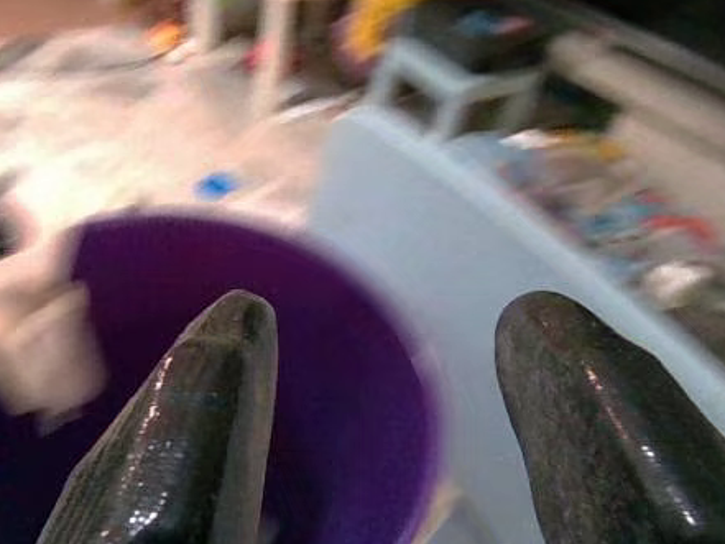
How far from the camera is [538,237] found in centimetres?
41.1

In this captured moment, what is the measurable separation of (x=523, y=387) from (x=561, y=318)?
0.012 meters

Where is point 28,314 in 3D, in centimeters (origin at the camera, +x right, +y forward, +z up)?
(-18.5, 36.2, -2.4)

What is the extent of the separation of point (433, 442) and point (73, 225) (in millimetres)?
245

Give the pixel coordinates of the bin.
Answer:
(347, 380)

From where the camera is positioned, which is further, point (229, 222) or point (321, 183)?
point (321, 183)

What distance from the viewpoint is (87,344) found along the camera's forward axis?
435mm

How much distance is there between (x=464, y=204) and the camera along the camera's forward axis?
44.5 cm

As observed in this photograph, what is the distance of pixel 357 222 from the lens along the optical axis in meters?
0.518

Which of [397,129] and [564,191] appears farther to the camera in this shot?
[564,191]

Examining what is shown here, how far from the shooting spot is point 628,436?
0.215 ft

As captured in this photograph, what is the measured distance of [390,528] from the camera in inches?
13.56

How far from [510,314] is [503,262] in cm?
33.5

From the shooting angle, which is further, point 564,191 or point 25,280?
point 564,191

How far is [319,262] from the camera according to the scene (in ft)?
1.406

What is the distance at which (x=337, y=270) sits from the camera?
1.388 feet

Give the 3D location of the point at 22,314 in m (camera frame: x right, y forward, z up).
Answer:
(-0.188, 0.359, -0.024)
